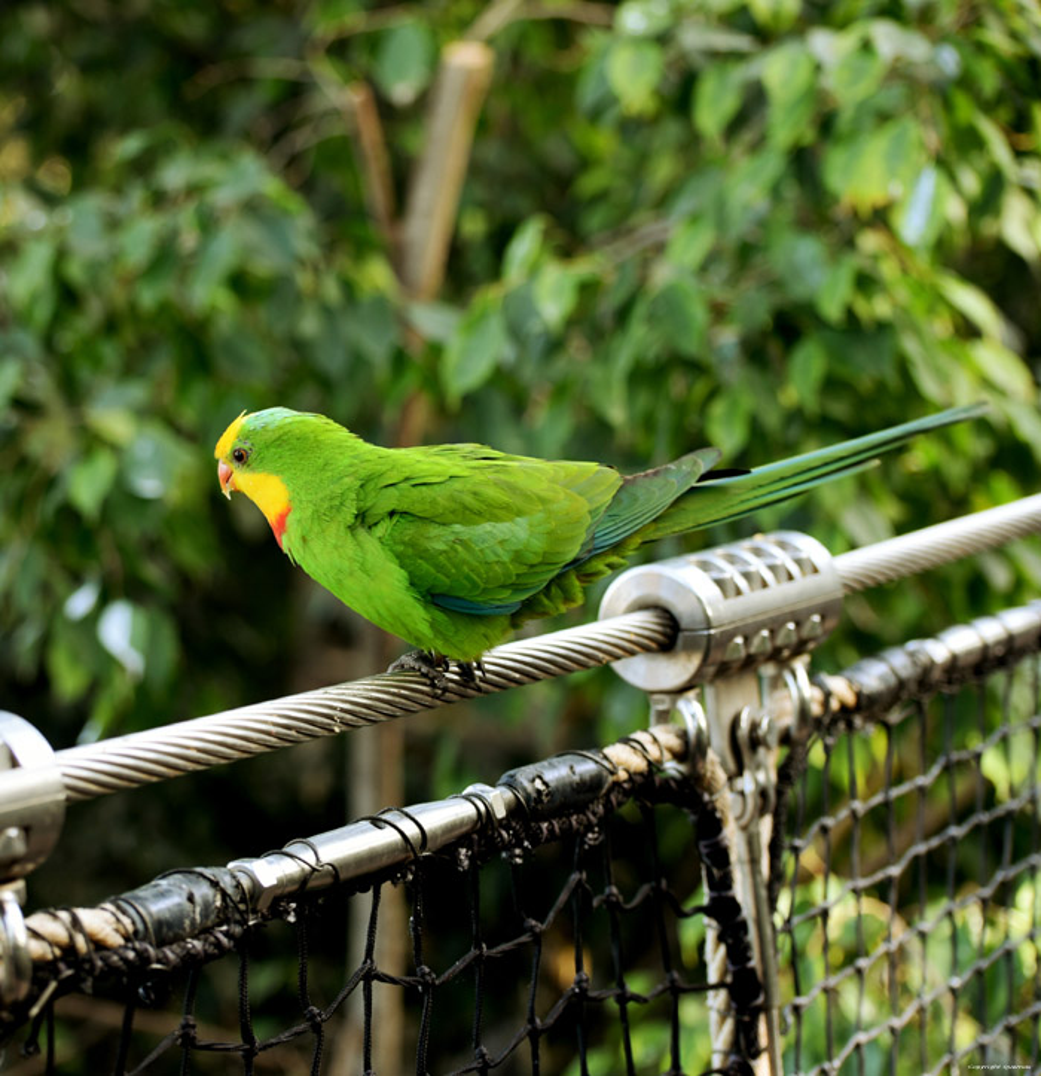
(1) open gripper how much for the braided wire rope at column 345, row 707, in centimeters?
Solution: About 2.0 centimetres
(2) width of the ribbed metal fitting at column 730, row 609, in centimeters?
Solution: About 6.5 centimetres
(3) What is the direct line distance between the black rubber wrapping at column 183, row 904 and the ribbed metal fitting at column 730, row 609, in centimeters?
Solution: About 34.7 centimetres
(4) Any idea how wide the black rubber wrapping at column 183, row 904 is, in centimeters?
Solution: About 2.8 centimetres
